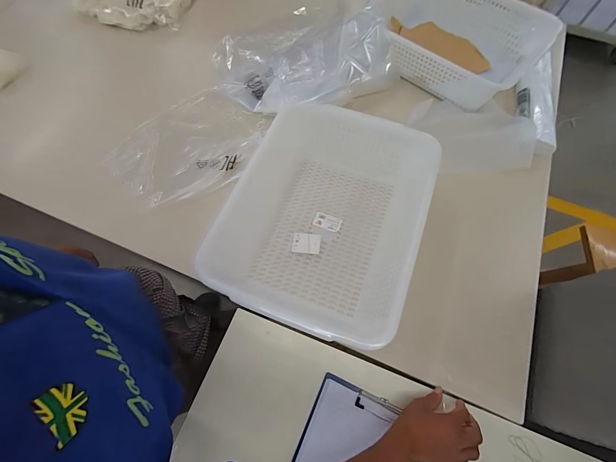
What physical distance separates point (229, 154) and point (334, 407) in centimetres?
58.6

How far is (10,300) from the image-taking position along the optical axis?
20.5 centimetres

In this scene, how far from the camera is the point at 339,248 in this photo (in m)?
0.604

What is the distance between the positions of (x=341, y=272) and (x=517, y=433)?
1.293 feet

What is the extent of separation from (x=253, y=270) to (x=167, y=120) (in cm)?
48.5

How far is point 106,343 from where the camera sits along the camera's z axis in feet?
0.862

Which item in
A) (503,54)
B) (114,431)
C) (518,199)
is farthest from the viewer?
(503,54)

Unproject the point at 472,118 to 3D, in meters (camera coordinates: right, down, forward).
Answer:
(0.414, -0.284, 0.725)

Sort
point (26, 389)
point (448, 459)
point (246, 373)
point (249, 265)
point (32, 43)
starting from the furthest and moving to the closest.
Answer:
point (32, 43)
point (249, 265)
point (246, 373)
point (448, 459)
point (26, 389)

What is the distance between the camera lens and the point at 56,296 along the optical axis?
246 mm

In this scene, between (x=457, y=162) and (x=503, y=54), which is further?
(x=503, y=54)

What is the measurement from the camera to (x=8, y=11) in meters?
0.902

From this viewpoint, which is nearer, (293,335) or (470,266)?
(293,335)

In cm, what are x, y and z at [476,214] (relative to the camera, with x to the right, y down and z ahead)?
(40.9, -3.9, 69.6)

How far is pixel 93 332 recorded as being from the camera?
10.05 inches

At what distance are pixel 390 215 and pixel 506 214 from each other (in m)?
0.281

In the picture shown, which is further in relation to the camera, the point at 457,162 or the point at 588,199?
the point at 588,199

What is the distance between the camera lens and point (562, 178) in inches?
65.79

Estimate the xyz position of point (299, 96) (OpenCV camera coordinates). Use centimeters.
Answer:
(-2.0, -31.1, 66.5)

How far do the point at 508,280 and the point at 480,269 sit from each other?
0.057m

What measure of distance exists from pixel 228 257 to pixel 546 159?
2.434 feet

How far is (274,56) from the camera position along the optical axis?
75.6cm

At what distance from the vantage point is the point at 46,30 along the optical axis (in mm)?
916
